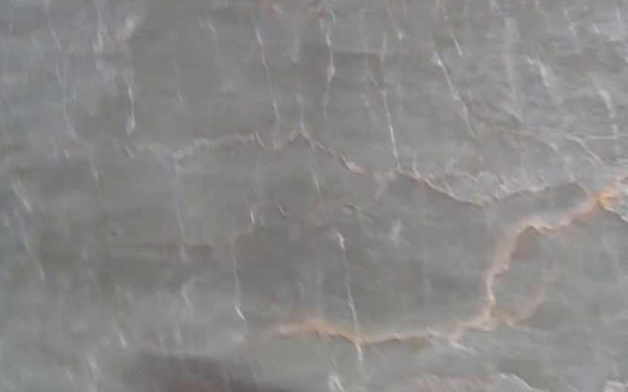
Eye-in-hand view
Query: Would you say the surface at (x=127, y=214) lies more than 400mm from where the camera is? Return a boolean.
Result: false
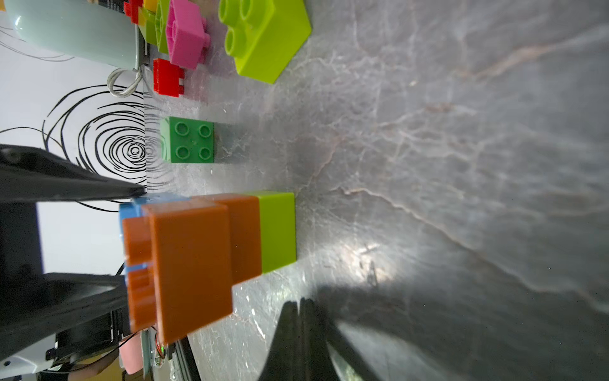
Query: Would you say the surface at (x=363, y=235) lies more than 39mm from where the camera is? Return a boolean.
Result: true
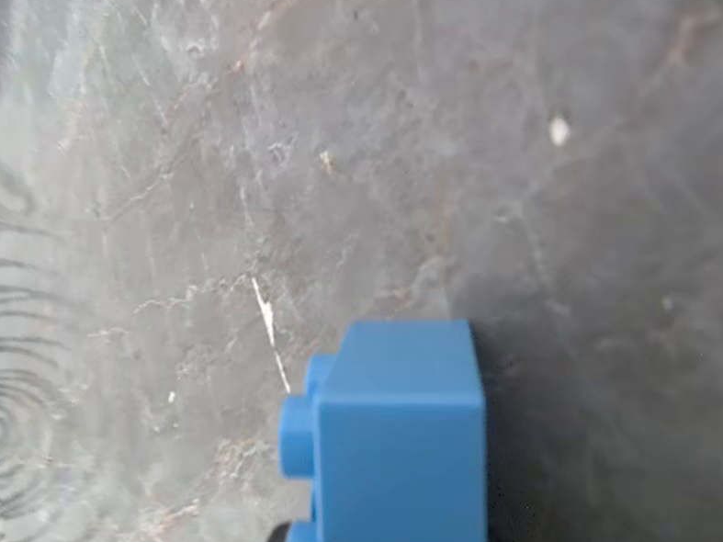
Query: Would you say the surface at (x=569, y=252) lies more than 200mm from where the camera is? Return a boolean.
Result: false
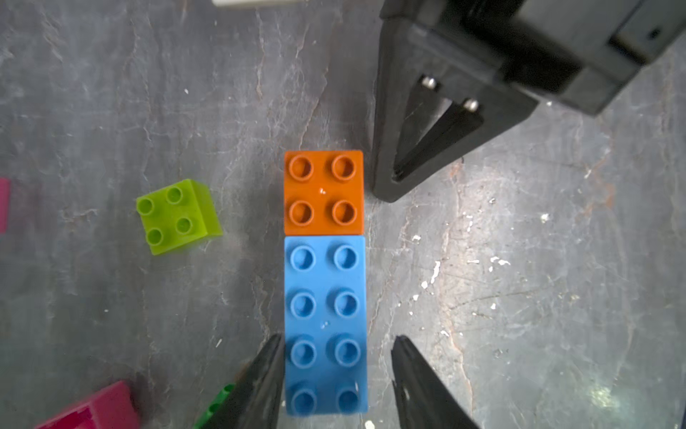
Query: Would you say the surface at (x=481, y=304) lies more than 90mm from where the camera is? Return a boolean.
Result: true
